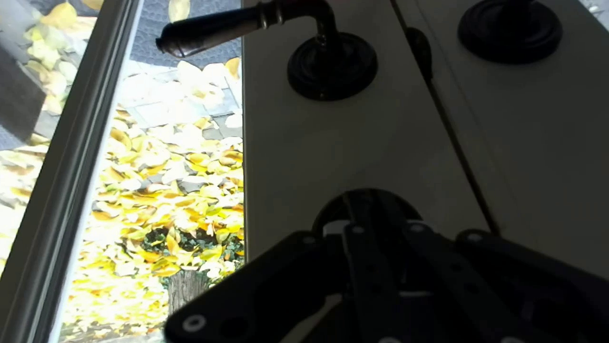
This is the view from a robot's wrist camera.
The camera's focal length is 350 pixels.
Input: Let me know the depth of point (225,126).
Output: Looks like 2186 millimeters.
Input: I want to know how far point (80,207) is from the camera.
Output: 271 millimeters or so.
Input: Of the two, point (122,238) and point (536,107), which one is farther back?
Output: My answer is point (122,238).
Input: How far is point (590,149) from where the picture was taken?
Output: The camera is 199 millimeters from point (590,149).
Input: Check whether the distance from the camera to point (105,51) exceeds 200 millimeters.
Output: yes
